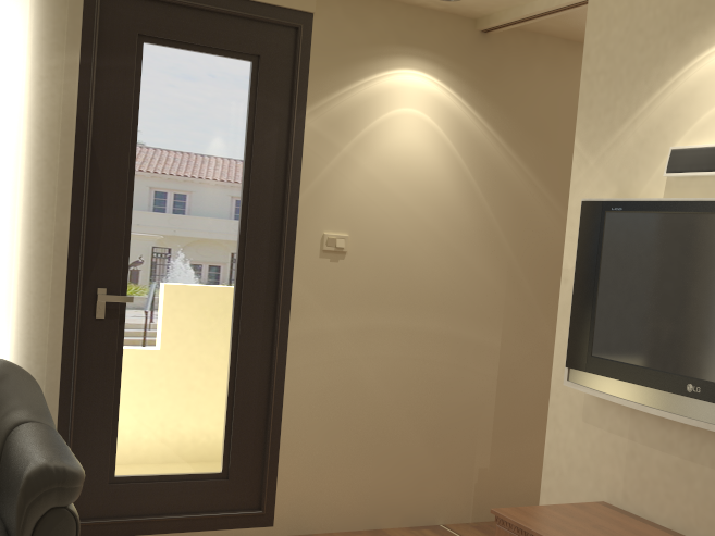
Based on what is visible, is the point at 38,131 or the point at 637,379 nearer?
the point at 637,379

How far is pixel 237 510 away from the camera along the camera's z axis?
14.8 feet

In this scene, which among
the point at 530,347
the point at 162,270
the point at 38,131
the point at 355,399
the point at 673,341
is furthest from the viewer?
the point at 530,347

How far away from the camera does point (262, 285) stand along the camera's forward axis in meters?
4.51

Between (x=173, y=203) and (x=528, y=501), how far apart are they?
251 centimetres

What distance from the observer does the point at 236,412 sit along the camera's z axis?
4.49m

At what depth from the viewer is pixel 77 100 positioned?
4.10 m

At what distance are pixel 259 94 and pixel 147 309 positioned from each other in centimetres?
110

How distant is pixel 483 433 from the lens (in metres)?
5.06

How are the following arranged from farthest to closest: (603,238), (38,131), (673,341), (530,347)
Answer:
(530,347) > (38,131) > (603,238) > (673,341)

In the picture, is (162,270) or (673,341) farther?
(162,270)

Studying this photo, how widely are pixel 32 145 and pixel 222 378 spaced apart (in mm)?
1312

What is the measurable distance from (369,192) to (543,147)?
1.06m

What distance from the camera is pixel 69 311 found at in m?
4.13

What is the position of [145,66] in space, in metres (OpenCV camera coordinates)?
(-0.91, -0.86, 4.26)

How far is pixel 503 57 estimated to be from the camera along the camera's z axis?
16.3 feet

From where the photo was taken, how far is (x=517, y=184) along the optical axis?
16.6 ft

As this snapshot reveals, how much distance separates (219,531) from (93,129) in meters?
1.89

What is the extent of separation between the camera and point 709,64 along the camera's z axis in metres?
3.42

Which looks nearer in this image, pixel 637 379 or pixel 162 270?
pixel 637 379

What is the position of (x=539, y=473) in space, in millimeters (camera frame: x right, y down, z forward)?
(1002, 1135, 5234)

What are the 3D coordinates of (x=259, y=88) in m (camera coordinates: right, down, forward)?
(-0.44, -0.81, 4.45)

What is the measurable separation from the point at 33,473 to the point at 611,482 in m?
2.13
